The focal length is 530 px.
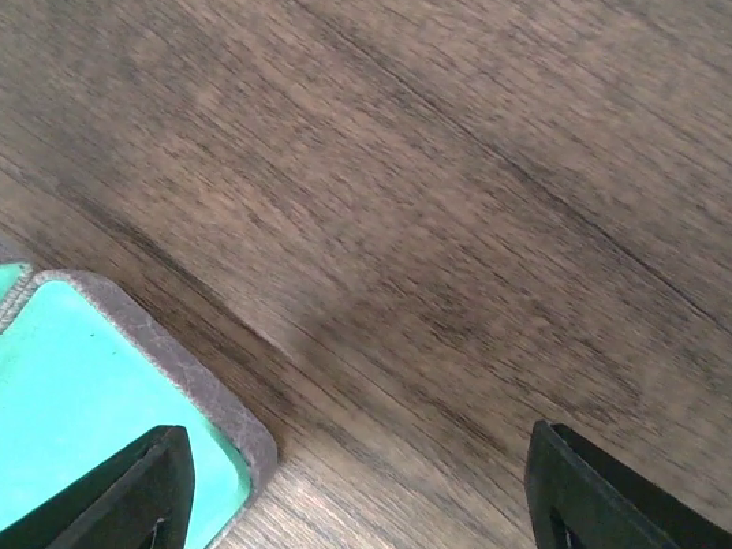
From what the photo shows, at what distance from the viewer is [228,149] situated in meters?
0.12

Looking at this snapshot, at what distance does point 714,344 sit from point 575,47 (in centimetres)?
6.6

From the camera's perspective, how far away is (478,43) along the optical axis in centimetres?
11.3

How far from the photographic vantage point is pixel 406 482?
0.12 meters

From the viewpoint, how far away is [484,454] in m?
0.11

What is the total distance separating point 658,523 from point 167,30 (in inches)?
5.21

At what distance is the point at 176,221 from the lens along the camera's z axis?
0.12 meters

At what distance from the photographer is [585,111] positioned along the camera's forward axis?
11.0 cm

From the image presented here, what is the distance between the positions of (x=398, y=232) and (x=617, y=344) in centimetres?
5.1

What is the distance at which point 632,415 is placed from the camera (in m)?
0.11

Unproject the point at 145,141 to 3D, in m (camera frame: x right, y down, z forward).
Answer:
(-0.052, -0.032, 0.124)

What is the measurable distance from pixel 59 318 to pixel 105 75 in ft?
0.19

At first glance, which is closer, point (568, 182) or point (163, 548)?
point (163, 548)

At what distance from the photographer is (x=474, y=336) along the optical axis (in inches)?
4.50

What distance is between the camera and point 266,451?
0.11m

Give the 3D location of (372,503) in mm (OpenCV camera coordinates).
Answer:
(1, 50, 118)

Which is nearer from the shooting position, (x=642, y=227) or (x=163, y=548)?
(x=163, y=548)

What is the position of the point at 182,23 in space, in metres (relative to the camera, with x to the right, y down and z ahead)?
(-0.043, -0.059, 0.122)

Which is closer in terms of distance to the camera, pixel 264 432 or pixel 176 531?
pixel 176 531

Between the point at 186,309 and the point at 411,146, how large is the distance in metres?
0.06

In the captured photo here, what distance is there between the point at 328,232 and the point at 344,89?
3.2 cm
